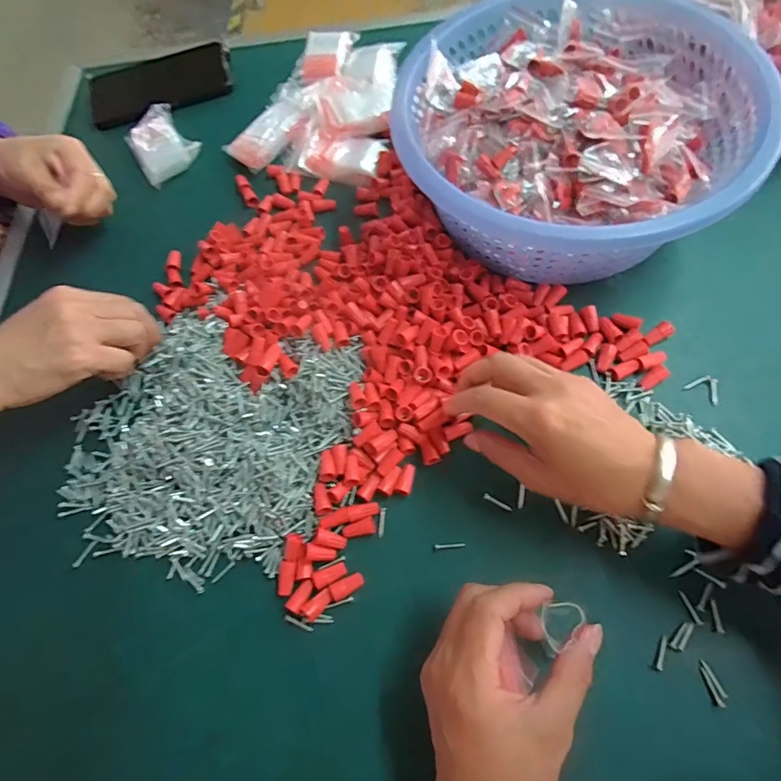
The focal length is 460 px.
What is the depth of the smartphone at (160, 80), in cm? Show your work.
Edge pixels: (91, 106), (228, 65)
Real size across the line of sight ≈ 17.2 cm
Size in the image = √((228 - 91)² + (106 - 65)²) = 143 px
Depth = focal length × real size / size in the image = 460 × 17.2 / 143 = 55.3 cm
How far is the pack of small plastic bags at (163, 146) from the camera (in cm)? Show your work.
Edge pixels: (142, 116), (187, 170)
Real size across the line of sight ≈ 7.7 cm
Size in the image = √((187 - 142)² + (170 - 116)²) = 70 px
Depth = focal length × real size / size in the image = 460 × 7.7 / 70 = 50.6 cm
